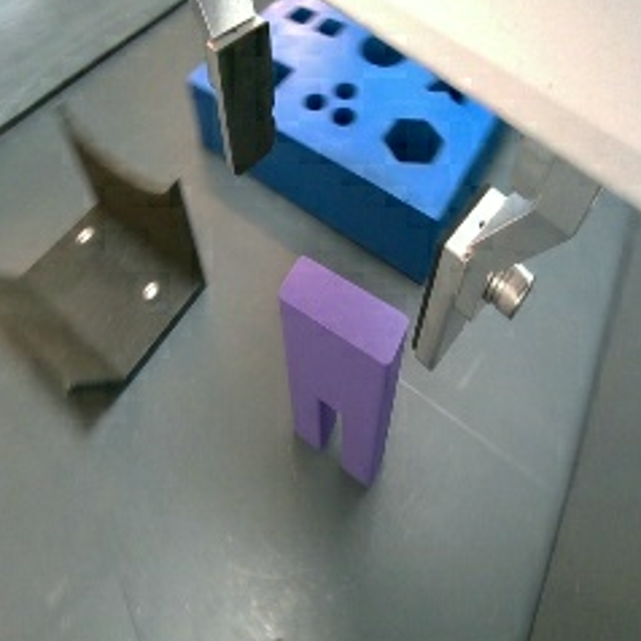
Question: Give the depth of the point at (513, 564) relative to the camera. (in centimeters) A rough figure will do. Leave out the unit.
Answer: 22

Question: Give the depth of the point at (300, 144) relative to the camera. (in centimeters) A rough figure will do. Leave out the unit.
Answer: 30

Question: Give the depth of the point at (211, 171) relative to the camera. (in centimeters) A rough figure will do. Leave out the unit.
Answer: 37

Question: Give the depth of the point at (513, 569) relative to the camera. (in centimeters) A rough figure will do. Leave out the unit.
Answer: 22

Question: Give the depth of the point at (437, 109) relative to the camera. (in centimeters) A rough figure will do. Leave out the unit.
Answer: 32

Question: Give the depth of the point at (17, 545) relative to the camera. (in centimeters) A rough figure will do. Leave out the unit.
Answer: 23

